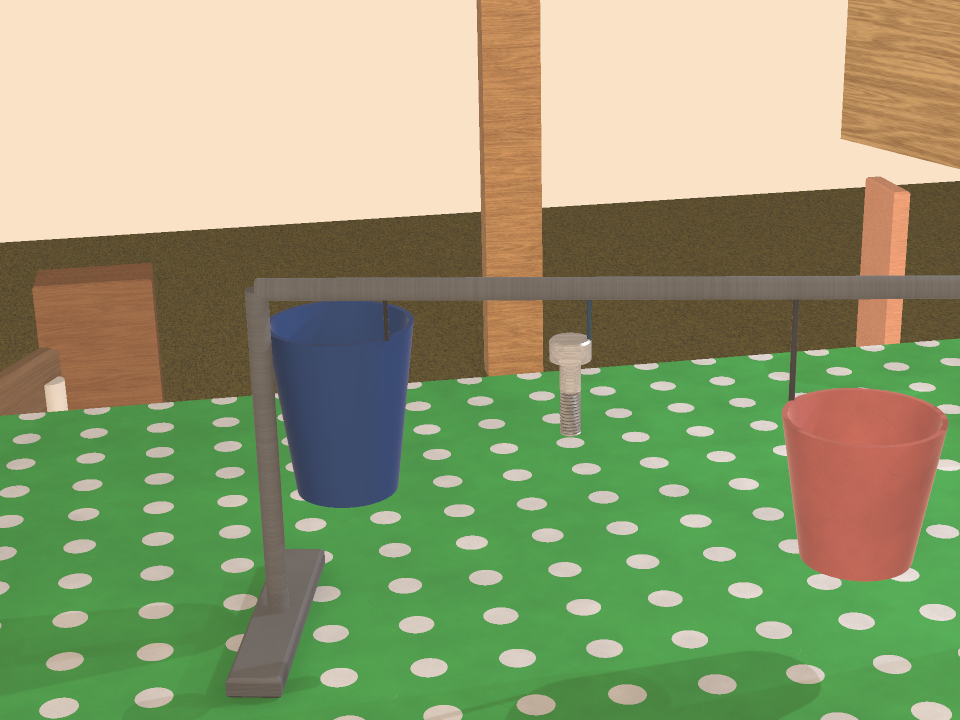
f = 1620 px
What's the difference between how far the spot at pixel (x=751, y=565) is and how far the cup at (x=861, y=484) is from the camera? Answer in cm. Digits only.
18.1
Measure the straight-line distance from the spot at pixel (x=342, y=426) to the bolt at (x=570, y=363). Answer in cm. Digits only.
13.2
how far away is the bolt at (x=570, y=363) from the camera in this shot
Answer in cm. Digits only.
86.9
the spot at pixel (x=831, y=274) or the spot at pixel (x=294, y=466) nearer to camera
spot at pixel (x=294, y=466)
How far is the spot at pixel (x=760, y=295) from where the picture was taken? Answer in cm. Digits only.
85.6
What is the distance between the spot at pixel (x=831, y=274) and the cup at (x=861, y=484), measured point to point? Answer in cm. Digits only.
407.1
